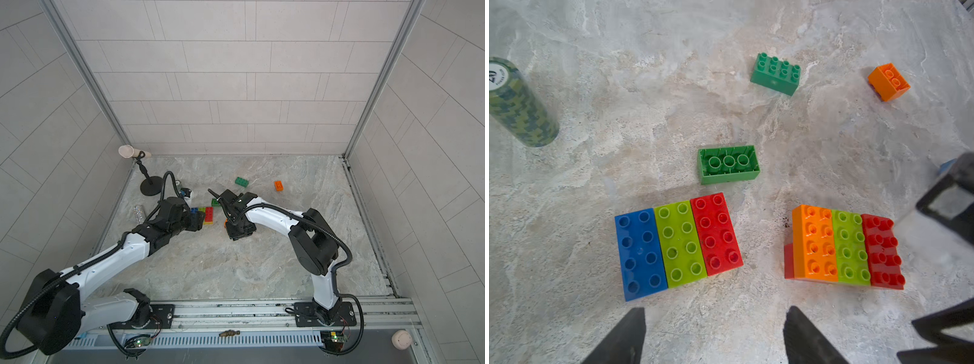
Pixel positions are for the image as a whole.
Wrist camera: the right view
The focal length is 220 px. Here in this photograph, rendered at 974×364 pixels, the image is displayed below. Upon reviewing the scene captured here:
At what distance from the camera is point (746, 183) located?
0.815 feet

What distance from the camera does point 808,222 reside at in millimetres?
202

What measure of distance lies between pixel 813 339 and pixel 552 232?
0.722ft

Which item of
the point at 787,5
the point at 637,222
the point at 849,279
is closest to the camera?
the point at 637,222

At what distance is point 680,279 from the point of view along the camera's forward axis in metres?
0.157

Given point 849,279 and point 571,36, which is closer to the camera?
point 849,279

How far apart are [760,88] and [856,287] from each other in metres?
0.251

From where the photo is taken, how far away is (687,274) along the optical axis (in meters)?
0.164

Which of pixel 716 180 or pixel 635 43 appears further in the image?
pixel 635 43

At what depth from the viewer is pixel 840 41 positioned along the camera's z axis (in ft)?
1.278

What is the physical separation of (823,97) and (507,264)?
399 mm

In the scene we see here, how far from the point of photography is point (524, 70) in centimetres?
23.8

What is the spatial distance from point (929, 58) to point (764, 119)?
1.182ft

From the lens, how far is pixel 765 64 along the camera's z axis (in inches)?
11.83

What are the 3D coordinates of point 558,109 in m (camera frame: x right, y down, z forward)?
(-0.193, -0.075, 0.230)

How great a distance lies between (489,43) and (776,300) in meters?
0.420

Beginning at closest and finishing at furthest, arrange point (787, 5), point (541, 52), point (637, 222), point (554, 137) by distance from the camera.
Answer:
point (637, 222)
point (554, 137)
point (541, 52)
point (787, 5)

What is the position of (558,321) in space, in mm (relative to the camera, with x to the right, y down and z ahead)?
(-139, 105, 162)

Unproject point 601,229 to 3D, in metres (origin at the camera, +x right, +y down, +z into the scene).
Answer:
(-0.123, 0.042, 0.195)

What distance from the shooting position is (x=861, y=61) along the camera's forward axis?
0.380 metres

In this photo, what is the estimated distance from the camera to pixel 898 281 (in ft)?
0.666

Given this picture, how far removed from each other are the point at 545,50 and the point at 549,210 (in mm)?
195

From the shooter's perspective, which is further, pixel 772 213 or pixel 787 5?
pixel 787 5
